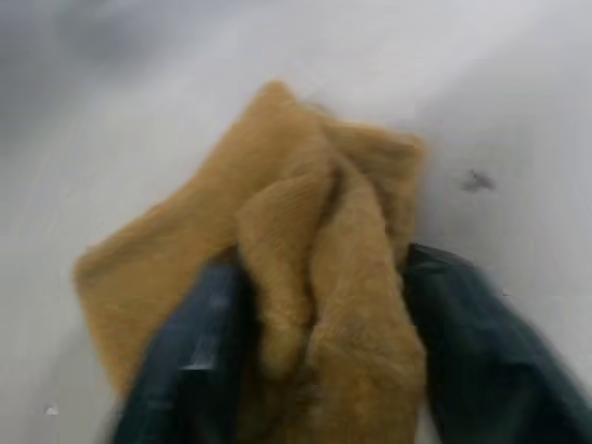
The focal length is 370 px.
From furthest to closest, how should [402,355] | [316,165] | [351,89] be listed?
[351,89] > [316,165] > [402,355]

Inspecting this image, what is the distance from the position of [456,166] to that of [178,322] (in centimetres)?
8.4

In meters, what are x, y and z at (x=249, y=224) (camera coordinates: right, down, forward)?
(-0.009, 0.001, 0.081)

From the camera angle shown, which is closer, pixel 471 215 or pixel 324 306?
pixel 324 306

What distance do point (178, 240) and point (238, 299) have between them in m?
0.036

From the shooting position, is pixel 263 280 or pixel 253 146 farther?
pixel 253 146

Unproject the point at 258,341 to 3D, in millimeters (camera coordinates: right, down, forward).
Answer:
(-7, 25, 74)

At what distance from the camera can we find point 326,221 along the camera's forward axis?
3.13 inches

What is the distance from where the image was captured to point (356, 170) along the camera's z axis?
0.308 ft

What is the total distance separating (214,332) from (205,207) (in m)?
0.046

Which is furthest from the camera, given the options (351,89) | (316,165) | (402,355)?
(351,89)

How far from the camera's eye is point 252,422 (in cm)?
7.4

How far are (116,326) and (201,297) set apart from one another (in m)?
0.038

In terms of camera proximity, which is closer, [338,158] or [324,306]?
[324,306]

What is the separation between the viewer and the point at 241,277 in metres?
0.076

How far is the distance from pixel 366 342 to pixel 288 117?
69mm

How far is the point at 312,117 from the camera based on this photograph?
10.7 centimetres

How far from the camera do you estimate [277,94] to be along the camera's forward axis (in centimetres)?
11.3

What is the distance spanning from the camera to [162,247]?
99 mm

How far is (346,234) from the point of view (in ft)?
0.242

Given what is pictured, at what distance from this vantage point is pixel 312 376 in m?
0.066

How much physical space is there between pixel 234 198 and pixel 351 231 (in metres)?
0.040

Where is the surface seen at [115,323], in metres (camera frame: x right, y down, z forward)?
(-0.045, 0.026, 0.092)
